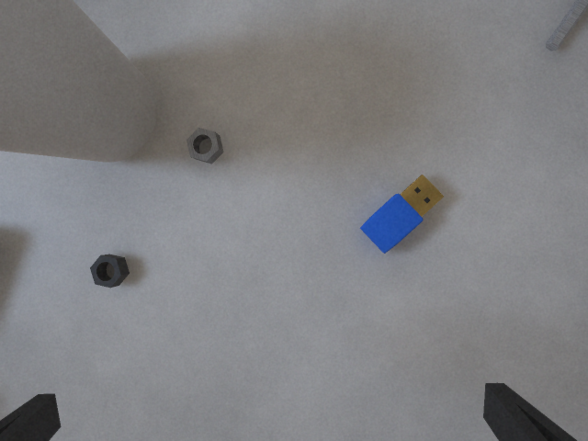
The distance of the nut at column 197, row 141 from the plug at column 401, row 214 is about 0.090 meters.
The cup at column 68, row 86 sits 0.106 meters from the camera.
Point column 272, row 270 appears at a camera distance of 0.157 meters.
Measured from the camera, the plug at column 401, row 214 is 0.141 meters away.
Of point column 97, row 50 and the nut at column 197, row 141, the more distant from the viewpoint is the nut at column 197, row 141.
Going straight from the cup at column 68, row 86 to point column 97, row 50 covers 0.020 meters.
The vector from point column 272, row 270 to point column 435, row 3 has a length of 0.129 meters.
